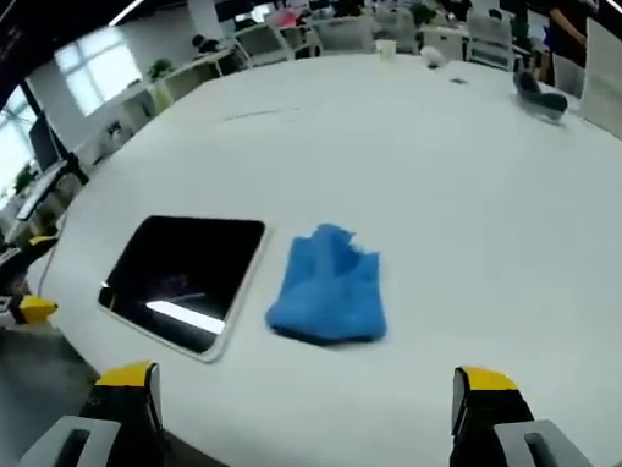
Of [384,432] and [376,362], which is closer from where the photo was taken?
[384,432]

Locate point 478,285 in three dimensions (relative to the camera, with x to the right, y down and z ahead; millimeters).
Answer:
(151, 43, 193)

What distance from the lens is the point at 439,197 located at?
0.268m

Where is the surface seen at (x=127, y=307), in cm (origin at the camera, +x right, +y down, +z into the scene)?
(-21.5, 8.4, 23.8)

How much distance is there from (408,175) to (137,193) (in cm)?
47.9

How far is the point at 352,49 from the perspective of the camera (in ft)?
5.770

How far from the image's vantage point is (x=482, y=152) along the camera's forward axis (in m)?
0.316

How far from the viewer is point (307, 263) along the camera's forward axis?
225 mm

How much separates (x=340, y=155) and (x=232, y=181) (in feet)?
0.521

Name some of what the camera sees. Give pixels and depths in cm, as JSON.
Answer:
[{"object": "cleaning cloth", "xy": [326, 285], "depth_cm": 19.4}, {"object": "table", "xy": [475, 199], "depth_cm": 25.7}]

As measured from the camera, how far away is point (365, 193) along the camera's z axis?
0.956 ft

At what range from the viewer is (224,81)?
0.966 metres

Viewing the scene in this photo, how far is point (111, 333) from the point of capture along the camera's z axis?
0.222 meters

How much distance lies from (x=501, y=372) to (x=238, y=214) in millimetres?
322

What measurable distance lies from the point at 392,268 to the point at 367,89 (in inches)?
19.16

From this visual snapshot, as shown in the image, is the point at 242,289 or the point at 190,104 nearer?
the point at 242,289

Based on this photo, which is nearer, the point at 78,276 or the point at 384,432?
the point at 384,432

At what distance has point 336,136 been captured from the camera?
39.2 centimetres
